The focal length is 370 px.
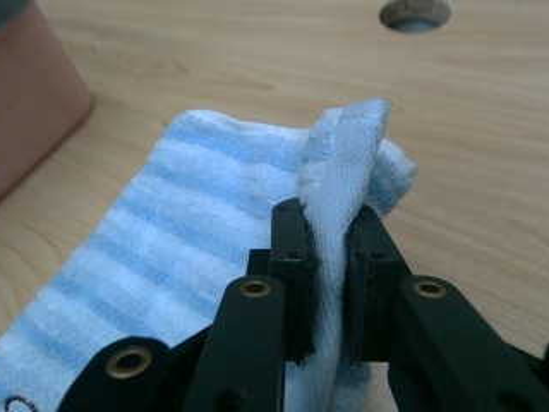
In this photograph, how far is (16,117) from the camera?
22.0cm

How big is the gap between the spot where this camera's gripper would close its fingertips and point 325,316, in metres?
0.03

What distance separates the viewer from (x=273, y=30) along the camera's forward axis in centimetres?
28.3

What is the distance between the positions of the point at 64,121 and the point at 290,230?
22.1 centimetres

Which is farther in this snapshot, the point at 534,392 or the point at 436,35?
the point at 436,35

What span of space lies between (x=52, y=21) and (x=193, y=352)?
1.358ft

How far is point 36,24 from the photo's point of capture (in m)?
0.21

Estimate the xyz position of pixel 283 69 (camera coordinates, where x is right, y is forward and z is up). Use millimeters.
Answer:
(7, 253, 93)

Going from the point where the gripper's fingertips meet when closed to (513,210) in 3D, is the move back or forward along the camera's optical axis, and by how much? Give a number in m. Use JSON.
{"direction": "forward", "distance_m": 0.052}

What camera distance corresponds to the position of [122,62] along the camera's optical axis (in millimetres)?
298

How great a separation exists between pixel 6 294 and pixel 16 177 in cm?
7.8

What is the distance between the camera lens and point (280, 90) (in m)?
0.24

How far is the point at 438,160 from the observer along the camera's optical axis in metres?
0.19

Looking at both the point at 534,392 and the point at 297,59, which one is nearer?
the point at 534,392

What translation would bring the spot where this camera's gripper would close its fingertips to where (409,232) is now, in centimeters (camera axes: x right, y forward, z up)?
(4.9, 5.6, -0.6)

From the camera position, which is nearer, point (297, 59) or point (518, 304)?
point (518, 304)

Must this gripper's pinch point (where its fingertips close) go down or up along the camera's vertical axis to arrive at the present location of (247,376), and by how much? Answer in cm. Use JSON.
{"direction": "down", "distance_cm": 1.7}

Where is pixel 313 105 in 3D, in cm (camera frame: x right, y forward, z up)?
(2.4, 22.7, 6.1)

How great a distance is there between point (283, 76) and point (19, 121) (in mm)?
162

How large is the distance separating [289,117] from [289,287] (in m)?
0.16

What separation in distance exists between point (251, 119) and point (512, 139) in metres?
0.14

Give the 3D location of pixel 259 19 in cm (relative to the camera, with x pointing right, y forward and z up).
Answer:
(-1.1, 29.5, 14.8)

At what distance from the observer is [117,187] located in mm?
219

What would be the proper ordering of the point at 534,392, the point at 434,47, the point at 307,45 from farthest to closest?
1. the point at 307,45
2. the point at 434,47
3. the point at 534,392

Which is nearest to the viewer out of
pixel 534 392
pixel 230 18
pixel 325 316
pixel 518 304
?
pixel 534 392

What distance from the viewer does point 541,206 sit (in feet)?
0.53

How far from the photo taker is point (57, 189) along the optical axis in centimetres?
22.9
